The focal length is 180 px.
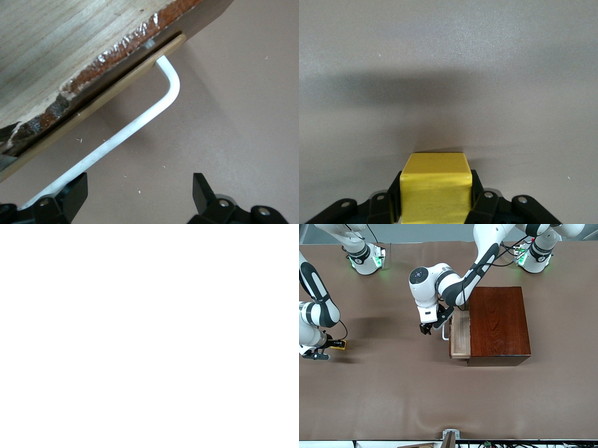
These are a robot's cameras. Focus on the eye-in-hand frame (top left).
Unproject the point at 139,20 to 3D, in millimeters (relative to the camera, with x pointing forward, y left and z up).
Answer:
(168, 10, 87)

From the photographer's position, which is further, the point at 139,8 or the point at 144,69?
the point at 139,8

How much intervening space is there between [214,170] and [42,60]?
0.274 meters

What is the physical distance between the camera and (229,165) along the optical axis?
0.286m

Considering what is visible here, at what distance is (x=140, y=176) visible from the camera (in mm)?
282

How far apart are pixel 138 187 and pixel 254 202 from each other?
0.187m

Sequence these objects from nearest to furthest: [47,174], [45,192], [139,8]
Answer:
[45,192]
[139,8]
[47,174]

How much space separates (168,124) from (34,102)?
179 millimetres

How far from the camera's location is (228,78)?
286mm

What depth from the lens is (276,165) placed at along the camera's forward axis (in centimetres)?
28.8

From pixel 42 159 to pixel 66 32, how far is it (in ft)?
0.659

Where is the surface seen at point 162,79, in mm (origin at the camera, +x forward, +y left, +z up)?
(283, -18, 53)

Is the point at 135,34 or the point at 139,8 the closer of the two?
the point at 135,34

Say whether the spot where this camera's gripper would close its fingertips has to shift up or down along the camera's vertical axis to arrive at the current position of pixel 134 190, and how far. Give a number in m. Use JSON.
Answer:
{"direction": "down", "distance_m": 0.057}

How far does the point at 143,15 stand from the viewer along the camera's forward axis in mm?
168

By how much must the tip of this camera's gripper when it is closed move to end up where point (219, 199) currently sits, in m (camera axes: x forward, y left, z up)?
(-0.052, -0.053, 0.009)

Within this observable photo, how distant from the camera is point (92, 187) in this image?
0.279m

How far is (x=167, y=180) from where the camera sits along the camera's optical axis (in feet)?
0.928

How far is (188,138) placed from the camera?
284mm

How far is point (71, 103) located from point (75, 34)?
0.330ft

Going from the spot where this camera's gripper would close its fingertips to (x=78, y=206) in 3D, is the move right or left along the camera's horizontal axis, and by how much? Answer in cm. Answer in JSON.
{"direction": "left", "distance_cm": 4.5}

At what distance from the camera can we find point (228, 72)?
0.286 metres

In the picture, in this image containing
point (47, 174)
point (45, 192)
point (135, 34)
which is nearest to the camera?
point (135, 34)

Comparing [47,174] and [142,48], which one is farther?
[47,174]

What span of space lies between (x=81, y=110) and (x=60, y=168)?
0.643 feet

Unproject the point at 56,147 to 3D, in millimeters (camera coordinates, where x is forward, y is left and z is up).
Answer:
(278, 146, -51)

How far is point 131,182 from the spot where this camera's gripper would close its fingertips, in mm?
127
